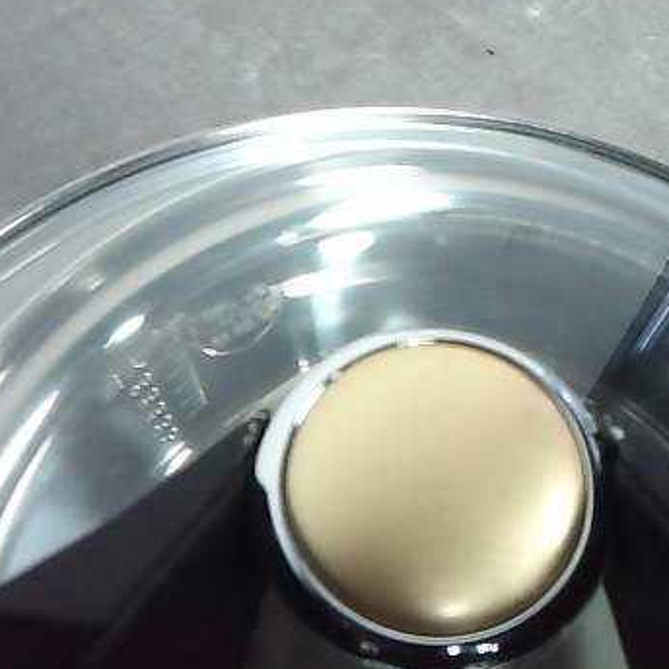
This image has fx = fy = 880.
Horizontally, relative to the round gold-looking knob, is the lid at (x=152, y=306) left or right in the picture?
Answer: Left.
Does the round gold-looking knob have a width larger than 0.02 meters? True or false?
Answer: True.
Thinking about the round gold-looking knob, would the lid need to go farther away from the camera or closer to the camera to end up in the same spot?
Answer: Closer.
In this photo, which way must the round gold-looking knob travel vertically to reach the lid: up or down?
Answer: Up.
